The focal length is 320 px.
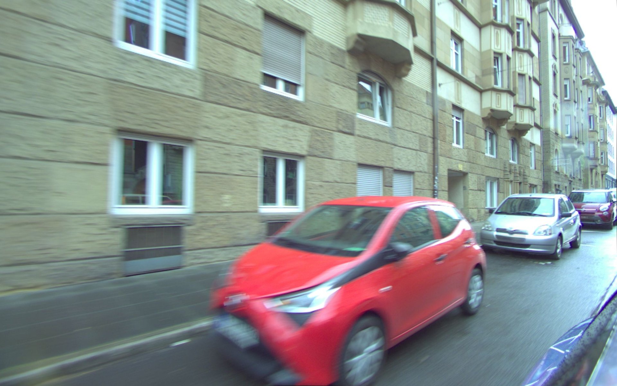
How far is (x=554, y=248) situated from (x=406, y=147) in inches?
208

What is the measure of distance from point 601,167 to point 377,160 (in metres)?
49.2

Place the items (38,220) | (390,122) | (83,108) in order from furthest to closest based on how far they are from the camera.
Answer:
(390,122), (83,108), (38,220)

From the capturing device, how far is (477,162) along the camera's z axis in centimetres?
1546

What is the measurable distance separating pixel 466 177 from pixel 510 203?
228 inches

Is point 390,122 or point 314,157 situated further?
point 390,122

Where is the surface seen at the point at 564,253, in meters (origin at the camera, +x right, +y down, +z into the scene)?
(6.06, 1.44, 7.44)

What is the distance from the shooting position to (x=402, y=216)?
3.24 meters

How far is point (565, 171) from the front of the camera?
93.1 ft

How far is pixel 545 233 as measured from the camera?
724 centimetres

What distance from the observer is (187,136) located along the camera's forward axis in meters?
6.15

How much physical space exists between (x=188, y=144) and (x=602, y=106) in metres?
60.6

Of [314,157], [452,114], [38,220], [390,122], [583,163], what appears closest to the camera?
[38,220]

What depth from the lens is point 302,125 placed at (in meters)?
8.07

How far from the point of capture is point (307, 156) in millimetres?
8198

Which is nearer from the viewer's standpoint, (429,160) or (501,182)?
(429,160)

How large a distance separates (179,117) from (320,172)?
12.5ft

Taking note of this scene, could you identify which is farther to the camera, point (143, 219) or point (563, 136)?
point (563, 136)

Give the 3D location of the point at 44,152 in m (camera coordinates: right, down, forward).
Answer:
(-3.85, -0.53, 4.73)

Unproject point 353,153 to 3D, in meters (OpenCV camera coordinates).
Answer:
(1.44, -1.02, 9.35)

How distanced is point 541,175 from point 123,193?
86.3 feet

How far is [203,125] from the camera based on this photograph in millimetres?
6377

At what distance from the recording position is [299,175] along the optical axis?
8.25 meters
